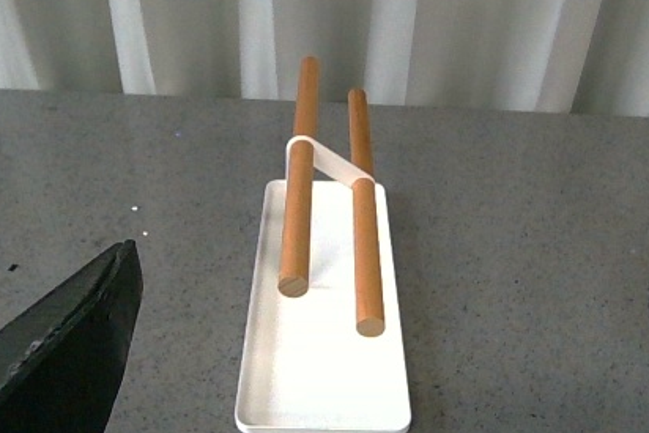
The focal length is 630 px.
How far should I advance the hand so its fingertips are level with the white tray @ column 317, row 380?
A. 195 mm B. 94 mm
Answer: A.
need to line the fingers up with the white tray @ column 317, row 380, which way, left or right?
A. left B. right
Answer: A.
